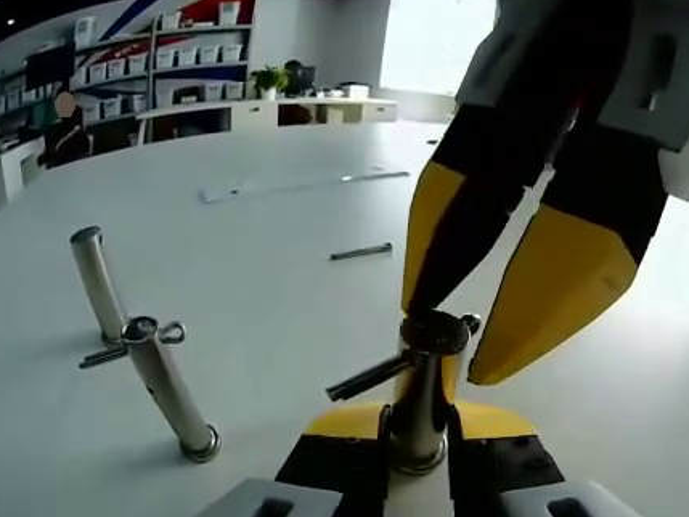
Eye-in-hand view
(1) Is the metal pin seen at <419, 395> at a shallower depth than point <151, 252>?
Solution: yes
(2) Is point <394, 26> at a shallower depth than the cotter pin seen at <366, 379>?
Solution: no
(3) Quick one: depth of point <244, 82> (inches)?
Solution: 168.7 in
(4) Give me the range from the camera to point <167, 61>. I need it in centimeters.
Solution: 366.7 cm
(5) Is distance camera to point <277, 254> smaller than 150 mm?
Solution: no
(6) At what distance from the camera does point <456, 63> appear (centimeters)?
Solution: 290.8 cm
